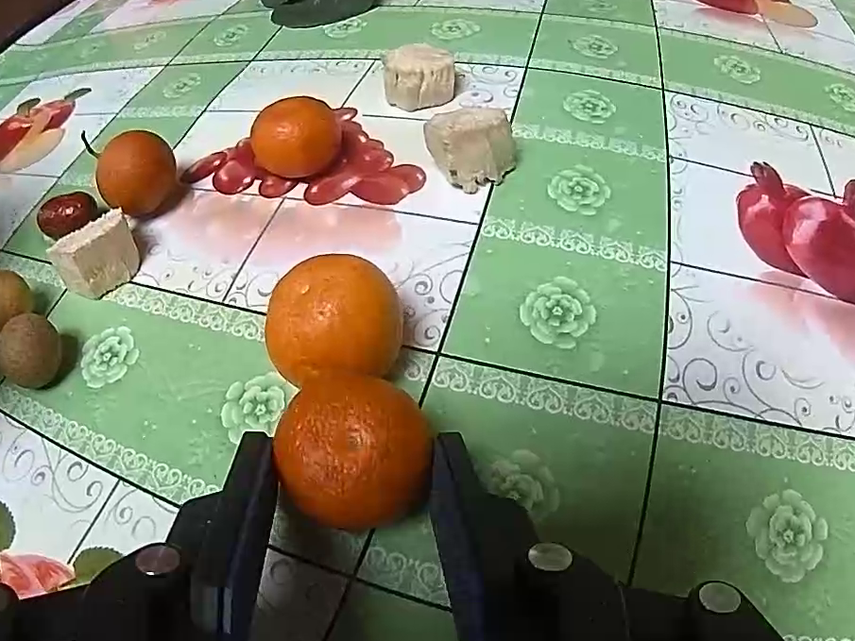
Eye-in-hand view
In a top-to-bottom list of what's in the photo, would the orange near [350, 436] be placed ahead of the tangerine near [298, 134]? No
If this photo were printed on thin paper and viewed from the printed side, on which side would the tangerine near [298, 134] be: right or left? Left
